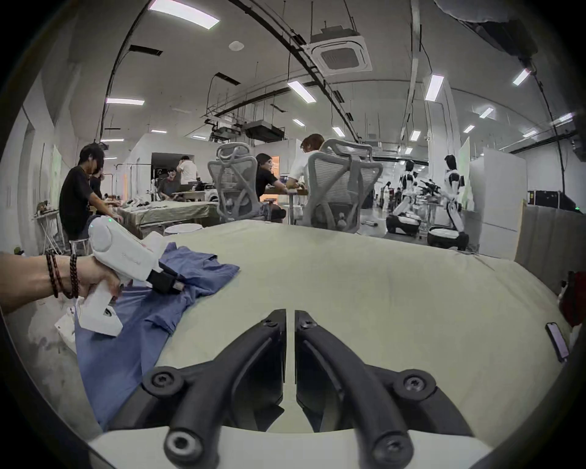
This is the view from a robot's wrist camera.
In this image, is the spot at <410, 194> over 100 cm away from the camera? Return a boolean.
true
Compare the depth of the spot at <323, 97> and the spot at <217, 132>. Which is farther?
spot at <217, 132>
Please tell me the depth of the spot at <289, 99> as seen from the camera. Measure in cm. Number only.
548
